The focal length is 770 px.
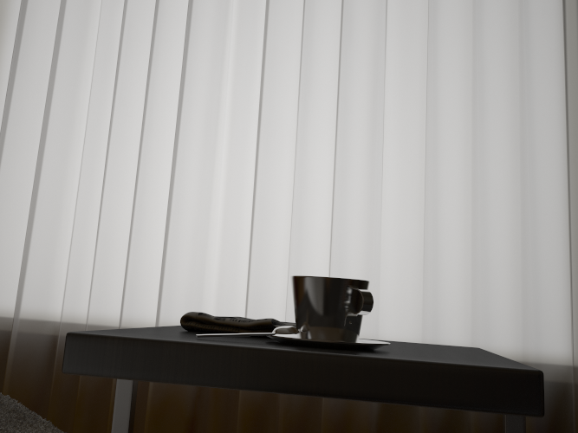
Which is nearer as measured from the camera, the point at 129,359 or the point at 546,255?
the point at 129,359

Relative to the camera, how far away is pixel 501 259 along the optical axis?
183cm

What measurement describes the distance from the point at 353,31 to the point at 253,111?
0.34 metres

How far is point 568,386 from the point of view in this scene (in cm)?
177

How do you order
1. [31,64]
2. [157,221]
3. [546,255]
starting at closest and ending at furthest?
[546,255] < [157,221] < [31,64]

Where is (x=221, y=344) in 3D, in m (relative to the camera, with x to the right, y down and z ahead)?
(-0.07, 0.13, 0.83)

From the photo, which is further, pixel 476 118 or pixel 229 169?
pixel 229 169

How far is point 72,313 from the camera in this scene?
6.86ft

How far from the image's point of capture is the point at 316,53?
78.7 inches

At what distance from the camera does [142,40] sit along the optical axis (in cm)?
216

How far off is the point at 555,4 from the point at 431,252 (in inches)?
27.0

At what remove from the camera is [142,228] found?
2.05 m

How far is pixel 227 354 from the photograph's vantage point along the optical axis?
83 cm

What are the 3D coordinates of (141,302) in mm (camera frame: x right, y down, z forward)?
(-389, 225, 2043)

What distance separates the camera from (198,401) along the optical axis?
6.54ft

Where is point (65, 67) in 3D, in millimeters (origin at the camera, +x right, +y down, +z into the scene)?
(-655, -435, 2181)

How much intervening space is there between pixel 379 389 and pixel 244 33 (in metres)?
1.44

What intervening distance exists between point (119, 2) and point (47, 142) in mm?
465

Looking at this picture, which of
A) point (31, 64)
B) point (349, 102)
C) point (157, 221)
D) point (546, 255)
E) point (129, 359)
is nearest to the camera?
point (129, 359)

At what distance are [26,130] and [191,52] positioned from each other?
566 millimetres

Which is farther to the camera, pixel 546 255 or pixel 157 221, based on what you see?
pixel 157 221

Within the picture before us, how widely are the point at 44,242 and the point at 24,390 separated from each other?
0.39m

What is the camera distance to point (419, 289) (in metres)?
1.87
